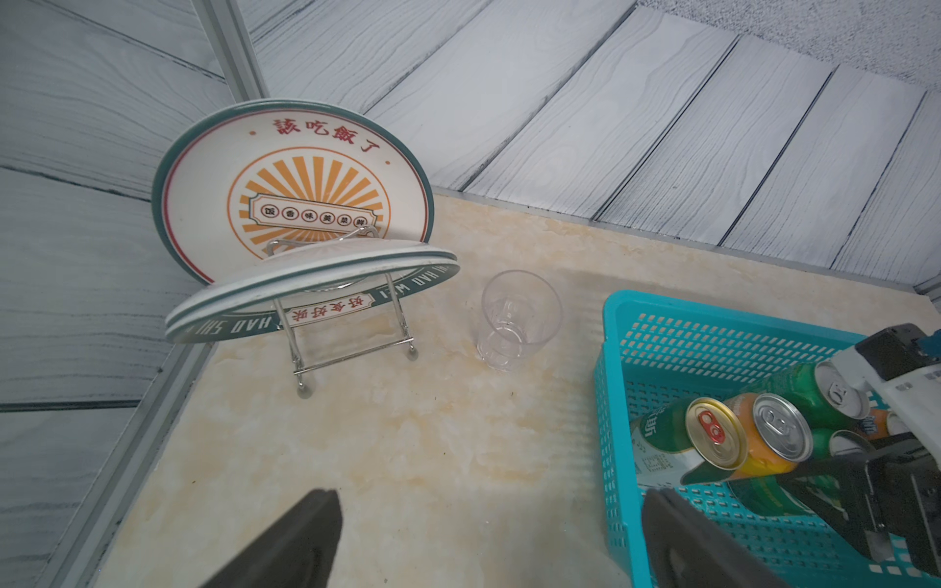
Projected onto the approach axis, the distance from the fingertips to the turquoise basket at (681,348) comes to 9.9 inches.
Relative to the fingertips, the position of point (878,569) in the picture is lower.
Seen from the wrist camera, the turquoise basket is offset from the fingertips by 9.0 inches to the right.
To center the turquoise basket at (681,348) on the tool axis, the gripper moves 9.0 inches to the right and 4.7 inches down.
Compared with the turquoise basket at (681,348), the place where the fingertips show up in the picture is lower.
